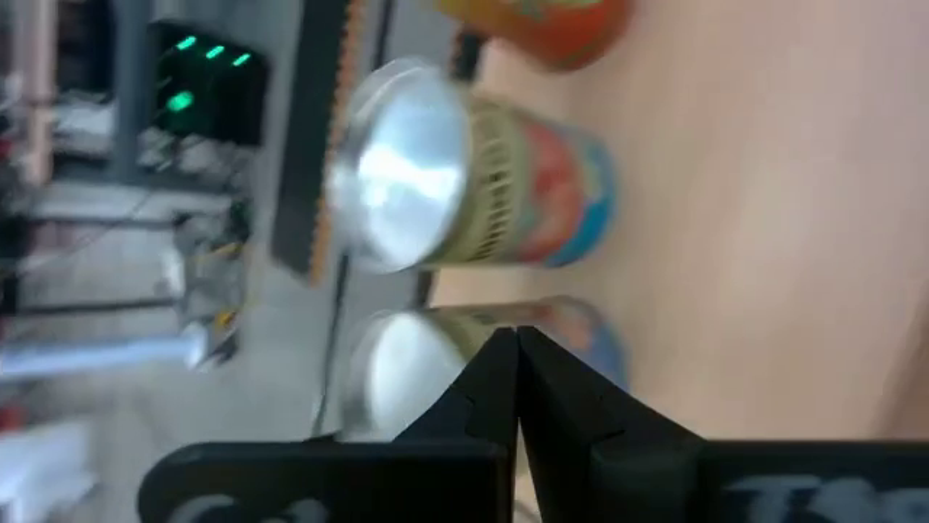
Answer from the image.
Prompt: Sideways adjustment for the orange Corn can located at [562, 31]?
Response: 2.6 cm to the right.

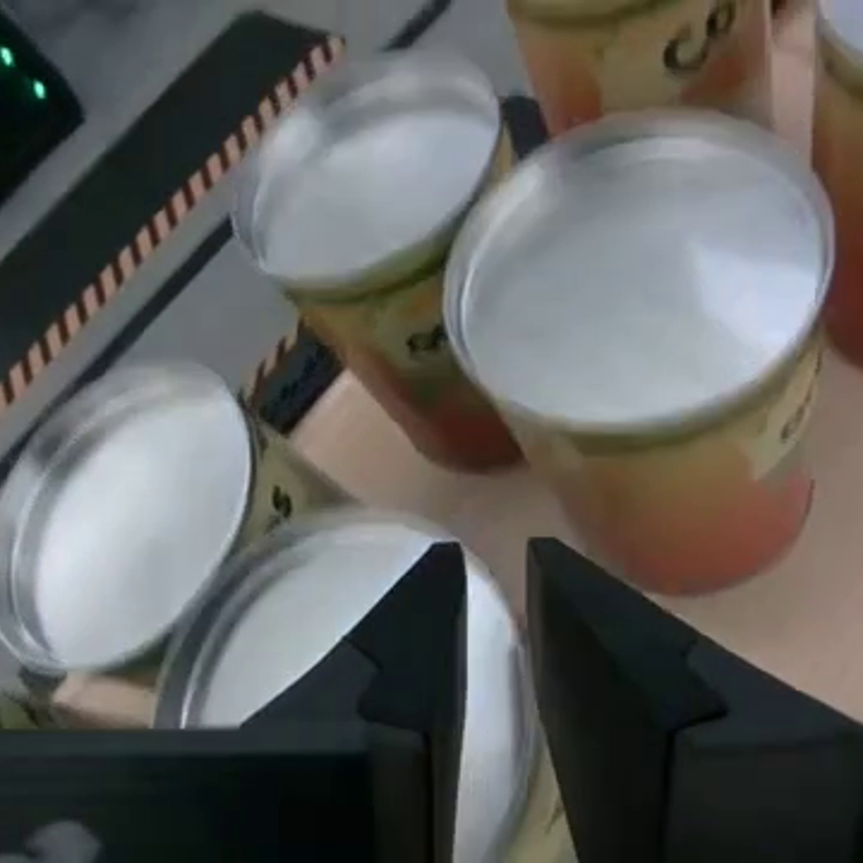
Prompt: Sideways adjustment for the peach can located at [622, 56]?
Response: 3.9 cm to the right.

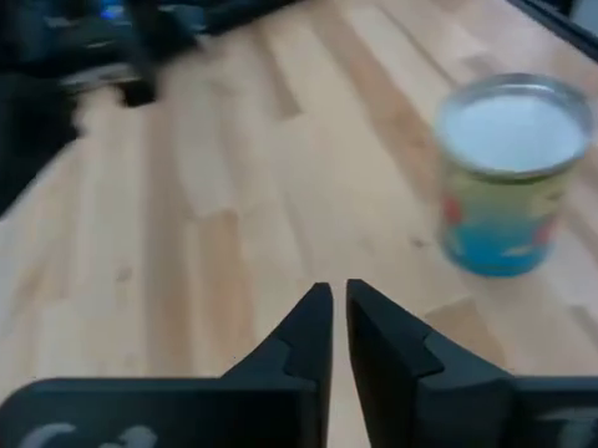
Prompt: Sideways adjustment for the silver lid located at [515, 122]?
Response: 9.1 cm to the right.

